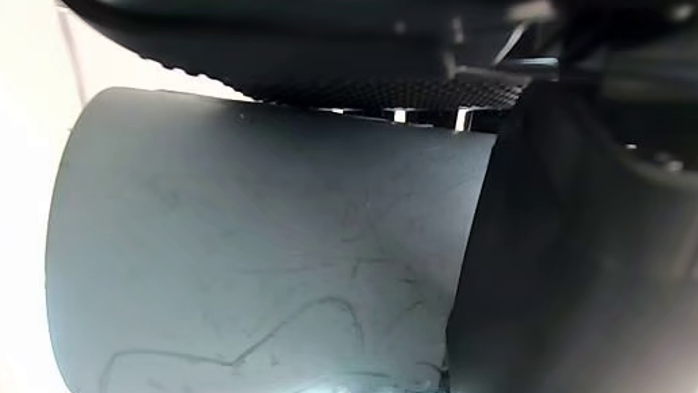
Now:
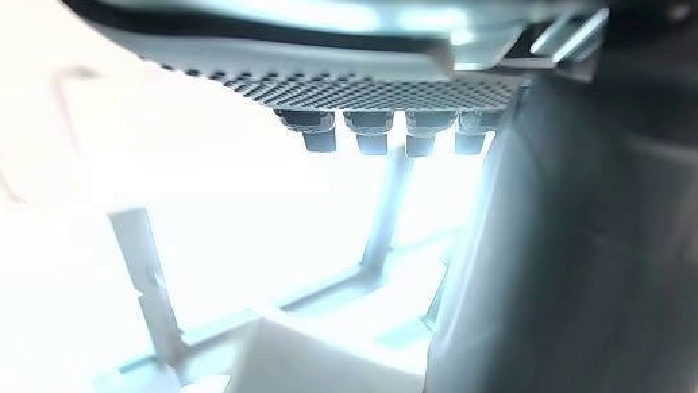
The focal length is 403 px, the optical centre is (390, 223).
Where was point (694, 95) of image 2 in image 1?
on the gripper
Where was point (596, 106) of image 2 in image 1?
on the gripper
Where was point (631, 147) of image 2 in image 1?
on the gripper
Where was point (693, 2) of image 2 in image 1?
on the gripper
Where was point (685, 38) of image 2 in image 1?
on the gripper
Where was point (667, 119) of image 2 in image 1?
on the gripper
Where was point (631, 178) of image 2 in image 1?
on the gripper
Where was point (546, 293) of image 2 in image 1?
on the gripper
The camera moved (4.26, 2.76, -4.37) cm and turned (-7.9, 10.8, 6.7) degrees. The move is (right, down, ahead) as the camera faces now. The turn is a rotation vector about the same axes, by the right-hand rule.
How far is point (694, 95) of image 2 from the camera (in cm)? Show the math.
Same point in image 1: it moves with the camera, so can't triangulate
Depth ~ 4.4 cm
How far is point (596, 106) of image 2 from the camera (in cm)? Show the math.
Same point in image 1: it moves with the camera, so can't triangulate
Depth ~ 4.6 cm
